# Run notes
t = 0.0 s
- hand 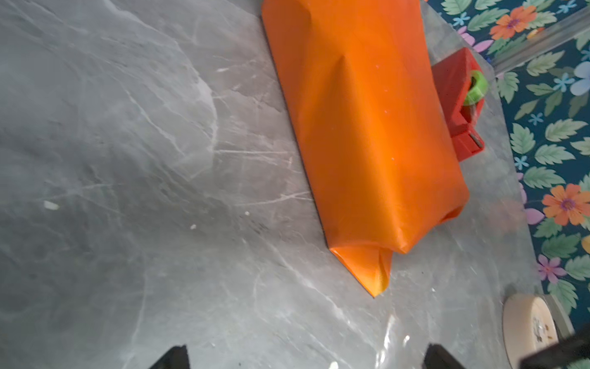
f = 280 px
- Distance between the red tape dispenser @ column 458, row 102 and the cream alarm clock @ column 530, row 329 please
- 34 centimeters
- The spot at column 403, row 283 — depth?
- 29 centimeters
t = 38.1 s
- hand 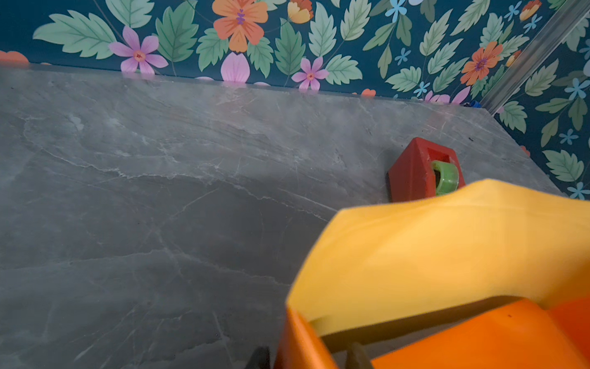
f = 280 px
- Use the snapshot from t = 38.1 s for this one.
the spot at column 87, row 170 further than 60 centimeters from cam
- no
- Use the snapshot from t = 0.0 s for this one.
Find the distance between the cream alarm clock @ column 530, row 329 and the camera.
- 39 centimeters
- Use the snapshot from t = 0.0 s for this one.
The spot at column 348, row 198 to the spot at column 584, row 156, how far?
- 72 centimeters
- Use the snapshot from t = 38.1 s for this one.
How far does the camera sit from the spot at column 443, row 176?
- 29 centimeters
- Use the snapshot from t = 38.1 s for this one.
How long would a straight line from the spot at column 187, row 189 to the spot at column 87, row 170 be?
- 9 centimeters
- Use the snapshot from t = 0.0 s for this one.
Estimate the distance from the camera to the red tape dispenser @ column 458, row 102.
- 36 centimeters
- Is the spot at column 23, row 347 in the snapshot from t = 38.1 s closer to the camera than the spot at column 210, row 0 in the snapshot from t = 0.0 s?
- yes
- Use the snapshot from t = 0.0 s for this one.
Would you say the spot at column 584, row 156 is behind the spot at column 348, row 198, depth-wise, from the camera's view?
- yes
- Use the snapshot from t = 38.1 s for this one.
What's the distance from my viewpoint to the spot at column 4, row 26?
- 32 centimeters
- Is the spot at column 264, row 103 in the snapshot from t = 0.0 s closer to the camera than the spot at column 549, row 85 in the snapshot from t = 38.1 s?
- yes
